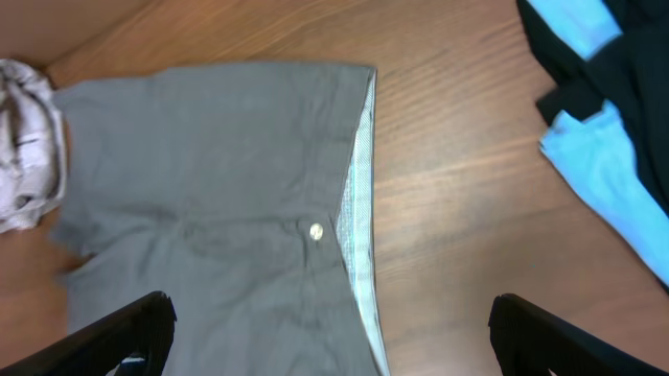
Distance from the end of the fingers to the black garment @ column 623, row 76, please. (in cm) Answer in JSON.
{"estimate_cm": 33.5}
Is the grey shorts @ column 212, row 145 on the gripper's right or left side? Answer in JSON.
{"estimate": "left"}
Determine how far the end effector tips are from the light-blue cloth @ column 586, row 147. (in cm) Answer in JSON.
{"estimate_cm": 31.3}
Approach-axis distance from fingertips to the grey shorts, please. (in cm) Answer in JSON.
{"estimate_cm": 37.6}
